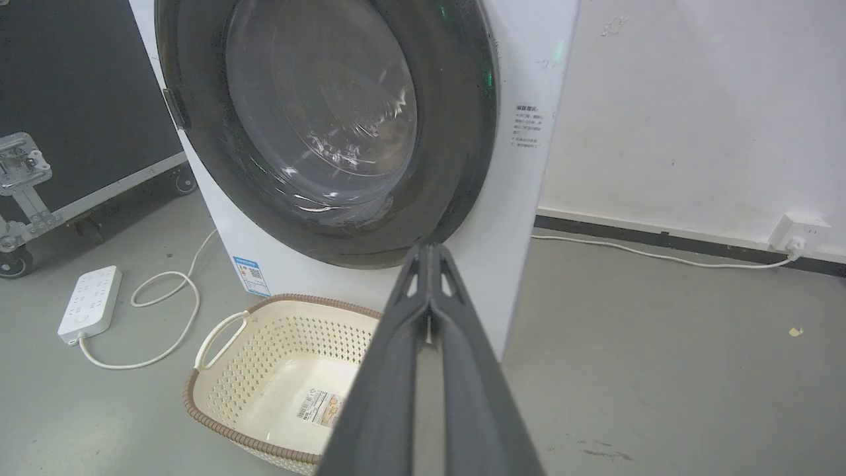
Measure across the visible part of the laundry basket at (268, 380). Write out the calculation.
Physical size ≈ 25.0 cm
Edge pixels: (241, 446), (305, 295)
Size in the image = √((305 − 241)² + (446 − 295)²) = 164 px
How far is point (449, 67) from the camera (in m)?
0.322
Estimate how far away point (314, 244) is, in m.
0.539
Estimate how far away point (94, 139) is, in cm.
90.4
